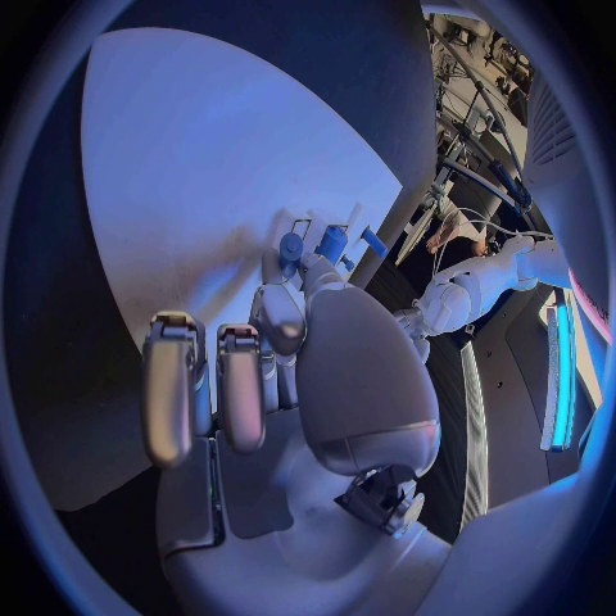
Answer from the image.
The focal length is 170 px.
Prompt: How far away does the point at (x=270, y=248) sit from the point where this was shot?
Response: 131 mm.

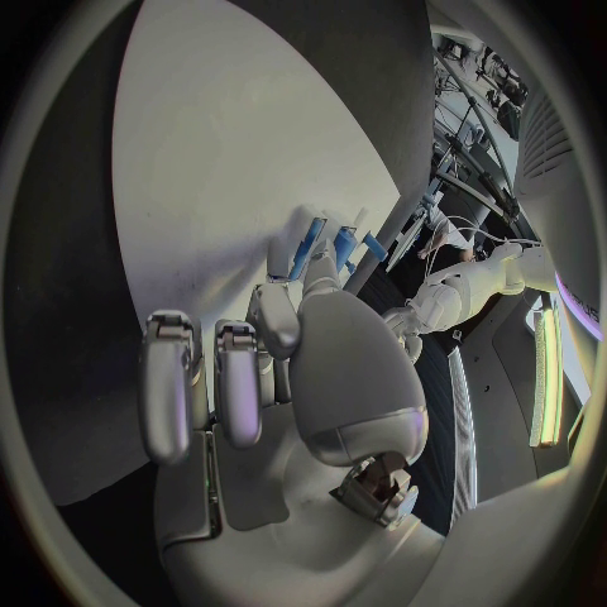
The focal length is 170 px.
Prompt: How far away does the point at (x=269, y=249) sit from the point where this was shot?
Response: 120 mm.

